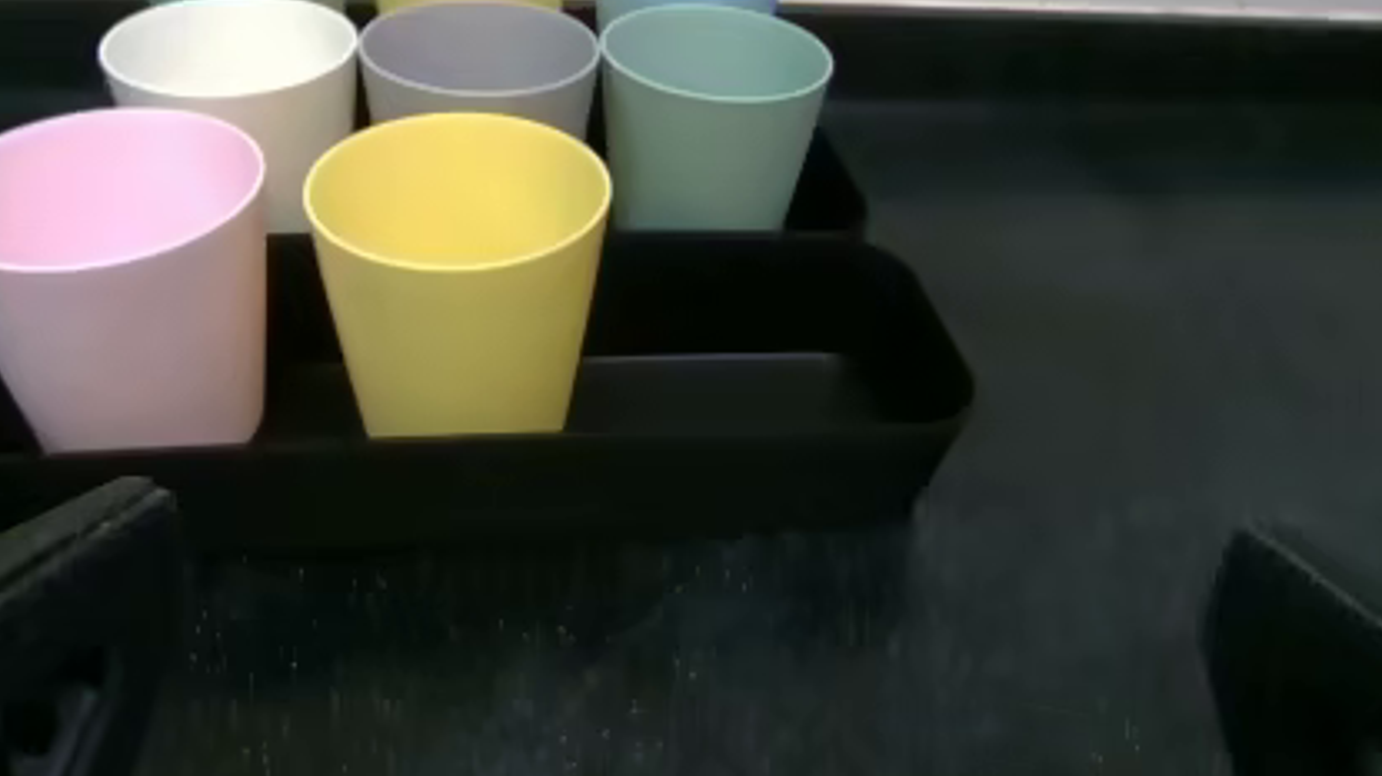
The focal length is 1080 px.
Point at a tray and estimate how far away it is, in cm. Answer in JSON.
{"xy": [880, 384], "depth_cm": 34.1}
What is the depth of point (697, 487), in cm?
27.9
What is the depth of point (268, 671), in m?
0.25
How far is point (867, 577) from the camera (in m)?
0.28
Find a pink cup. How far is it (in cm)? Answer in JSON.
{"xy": [108, 278], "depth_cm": 23.5}
